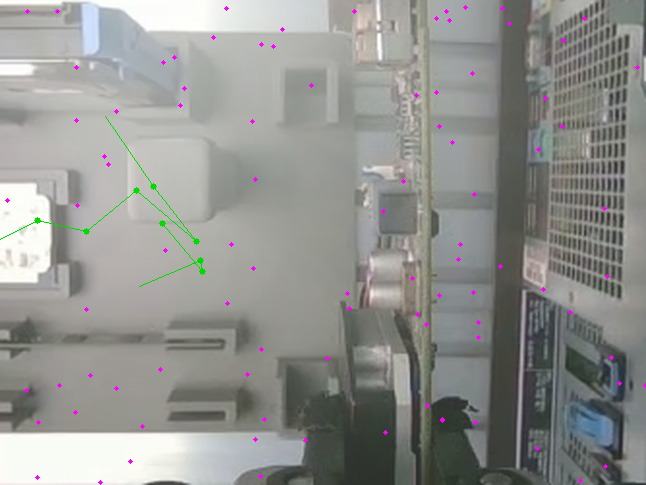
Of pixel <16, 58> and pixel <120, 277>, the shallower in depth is pixel <16, 58>.
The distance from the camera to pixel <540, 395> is 39.2 centimetres.
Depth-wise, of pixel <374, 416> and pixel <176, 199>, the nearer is pixel <374, 416>.
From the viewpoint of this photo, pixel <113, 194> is 39.6 centimetres away.
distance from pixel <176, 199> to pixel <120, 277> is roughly 15.7 centimetres
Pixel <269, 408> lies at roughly 40.3 centimetres from the camera.
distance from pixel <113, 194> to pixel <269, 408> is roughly 13.8 centimetres
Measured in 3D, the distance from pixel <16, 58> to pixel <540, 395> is 29.2 centimetres.
